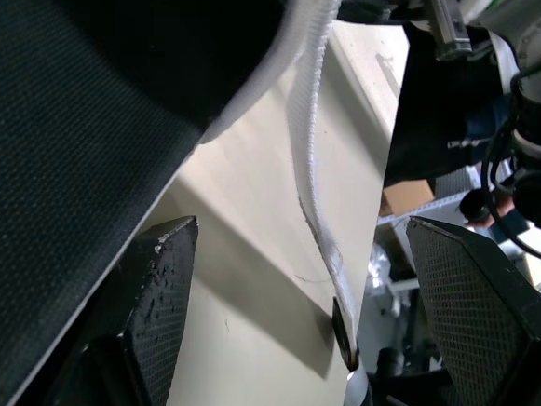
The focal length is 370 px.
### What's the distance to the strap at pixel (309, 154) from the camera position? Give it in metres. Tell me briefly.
About 0.082 m from the camera.

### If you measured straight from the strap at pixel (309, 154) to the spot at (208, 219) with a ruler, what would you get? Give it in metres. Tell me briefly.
Roughly 0.039 m in a straight line.

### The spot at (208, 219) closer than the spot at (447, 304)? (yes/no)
No

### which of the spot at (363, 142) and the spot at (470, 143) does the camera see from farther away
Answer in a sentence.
It would be the spot at (470, 143).

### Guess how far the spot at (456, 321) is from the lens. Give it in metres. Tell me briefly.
Maybe 0.075 m.

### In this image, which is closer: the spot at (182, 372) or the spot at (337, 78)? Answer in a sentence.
The spot at (182, 372) is closer to the camera.

